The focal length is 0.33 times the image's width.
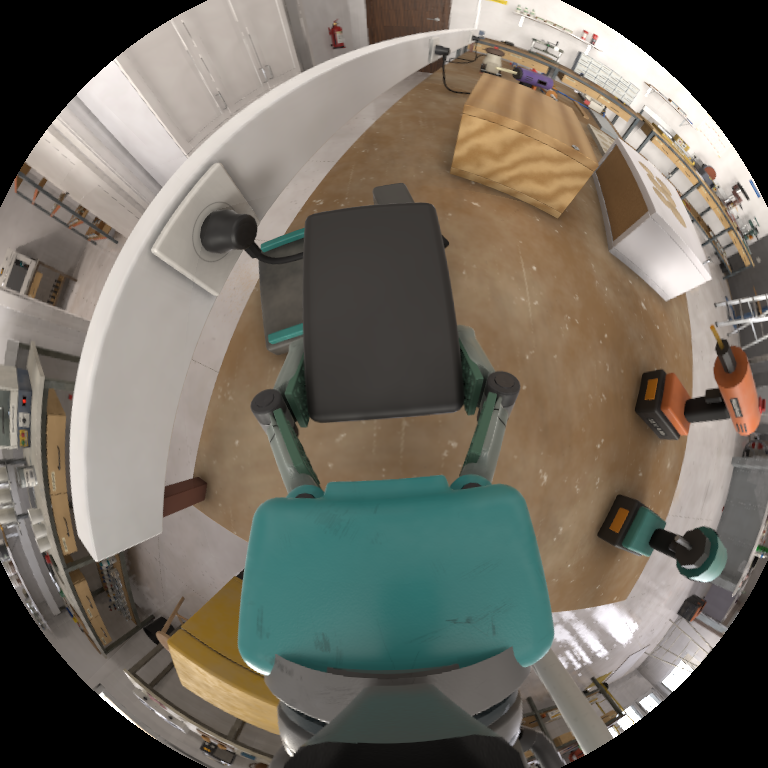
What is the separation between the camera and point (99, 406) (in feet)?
0.308

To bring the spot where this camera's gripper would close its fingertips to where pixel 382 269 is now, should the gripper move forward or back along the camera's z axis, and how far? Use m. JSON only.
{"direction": "back", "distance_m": 0.024}

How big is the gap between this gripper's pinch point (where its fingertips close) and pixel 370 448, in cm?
16.1

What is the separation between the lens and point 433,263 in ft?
0.364

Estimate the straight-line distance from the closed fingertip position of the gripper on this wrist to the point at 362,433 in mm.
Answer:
156

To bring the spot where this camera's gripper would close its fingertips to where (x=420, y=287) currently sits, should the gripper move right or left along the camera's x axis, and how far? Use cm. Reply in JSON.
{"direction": "right", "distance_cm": 1.8}

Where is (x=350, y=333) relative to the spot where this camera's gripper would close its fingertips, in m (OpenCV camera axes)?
(-0.014, -0.008, -0.024)

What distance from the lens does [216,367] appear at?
1184 mm

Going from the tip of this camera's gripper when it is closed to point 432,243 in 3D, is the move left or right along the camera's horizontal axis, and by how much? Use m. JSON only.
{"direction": "right", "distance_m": 0.025}

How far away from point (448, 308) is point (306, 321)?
0.217 feet

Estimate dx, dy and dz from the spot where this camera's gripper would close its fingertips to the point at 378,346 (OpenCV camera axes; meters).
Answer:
(-0.002, -0.002, -0.025)

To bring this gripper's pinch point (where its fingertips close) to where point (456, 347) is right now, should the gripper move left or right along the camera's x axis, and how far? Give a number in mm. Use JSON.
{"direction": "right", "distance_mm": 33}

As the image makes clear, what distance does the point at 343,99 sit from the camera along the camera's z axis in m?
0.175

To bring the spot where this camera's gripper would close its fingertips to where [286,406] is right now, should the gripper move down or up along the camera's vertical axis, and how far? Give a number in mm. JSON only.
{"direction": "down", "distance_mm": 24}

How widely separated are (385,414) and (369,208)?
0.107 metres

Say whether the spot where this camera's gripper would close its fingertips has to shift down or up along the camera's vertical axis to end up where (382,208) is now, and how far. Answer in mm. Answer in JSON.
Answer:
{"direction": "up", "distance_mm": 78}

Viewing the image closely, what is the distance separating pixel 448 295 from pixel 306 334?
6.8 centimetres

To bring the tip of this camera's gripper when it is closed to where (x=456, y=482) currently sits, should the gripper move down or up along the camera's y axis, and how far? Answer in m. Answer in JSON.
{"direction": "down", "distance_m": 0.043}

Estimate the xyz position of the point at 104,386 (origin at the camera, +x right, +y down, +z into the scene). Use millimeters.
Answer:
(-188, 2, 96)

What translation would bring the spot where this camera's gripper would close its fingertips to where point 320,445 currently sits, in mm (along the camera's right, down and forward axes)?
(-70, 83, 138)
